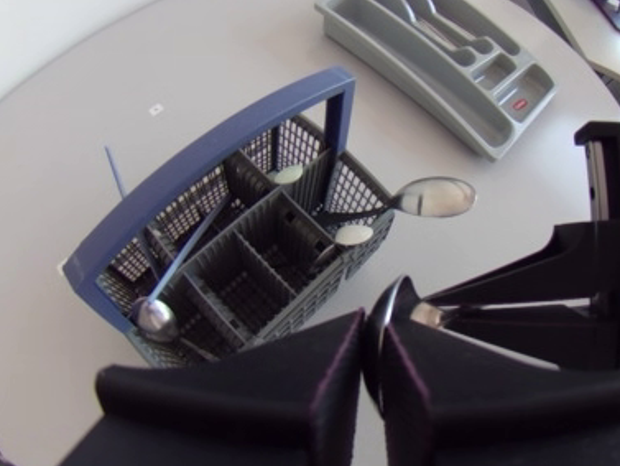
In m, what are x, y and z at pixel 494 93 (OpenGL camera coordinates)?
(0.265, 0.206, -0.470)

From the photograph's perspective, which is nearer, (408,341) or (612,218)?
(408,341)

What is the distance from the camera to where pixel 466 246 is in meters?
0.413

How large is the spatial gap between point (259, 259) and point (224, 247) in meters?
0.032

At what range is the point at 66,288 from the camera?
0.355 metres

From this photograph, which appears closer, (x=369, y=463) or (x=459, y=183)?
(x=459, y=183)

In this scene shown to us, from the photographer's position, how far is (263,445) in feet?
0.131

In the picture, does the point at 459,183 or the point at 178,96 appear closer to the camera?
the point at 459,183

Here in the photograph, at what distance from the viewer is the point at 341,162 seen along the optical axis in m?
0.312

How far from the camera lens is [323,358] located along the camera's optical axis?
6.5 cm

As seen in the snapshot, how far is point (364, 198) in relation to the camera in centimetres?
32.5

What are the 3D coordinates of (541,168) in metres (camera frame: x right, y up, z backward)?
(0.343, 0.096, -0.474)

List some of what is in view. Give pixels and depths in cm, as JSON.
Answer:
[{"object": "long-handled spoon", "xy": [158, 313], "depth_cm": 24.8}, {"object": "organizer", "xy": [385, 71], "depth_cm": 49.1}]

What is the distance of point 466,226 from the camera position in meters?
0.423

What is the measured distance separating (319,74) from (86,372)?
14.22 inches

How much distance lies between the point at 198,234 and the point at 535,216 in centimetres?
42.0

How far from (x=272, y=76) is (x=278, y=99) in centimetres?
32.8

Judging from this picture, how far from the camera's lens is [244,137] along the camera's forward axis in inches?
7.41
